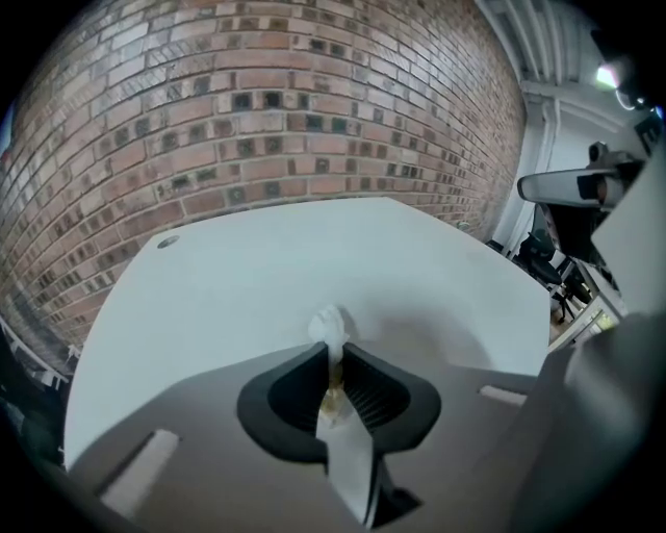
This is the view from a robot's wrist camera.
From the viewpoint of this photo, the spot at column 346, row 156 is 43.1 cm away.
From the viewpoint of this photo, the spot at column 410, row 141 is 47.7 cm away.
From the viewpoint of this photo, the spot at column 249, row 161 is 33.0 cm away.
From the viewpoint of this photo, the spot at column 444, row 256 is 24.7 cm away.
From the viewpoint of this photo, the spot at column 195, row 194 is 30.6 cm away.
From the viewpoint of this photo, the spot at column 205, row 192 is 31.8 cm away.
